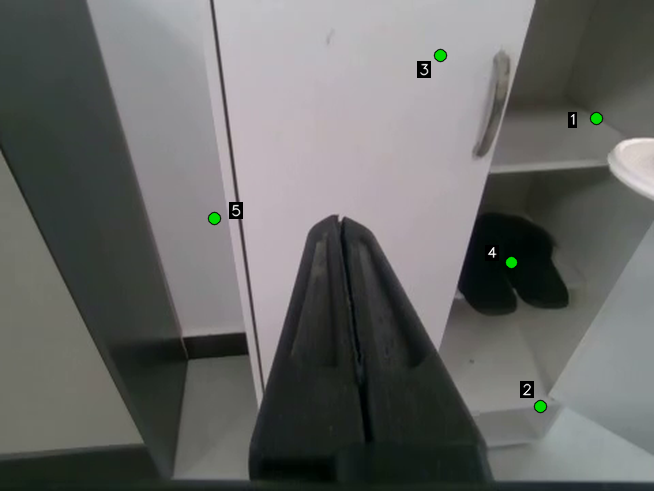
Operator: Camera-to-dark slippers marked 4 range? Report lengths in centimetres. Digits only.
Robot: 64.9
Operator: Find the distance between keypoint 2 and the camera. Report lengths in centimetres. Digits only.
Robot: 71.9
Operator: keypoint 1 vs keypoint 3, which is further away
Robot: keypoint 1
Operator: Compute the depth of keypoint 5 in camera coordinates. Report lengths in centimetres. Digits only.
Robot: 74.8
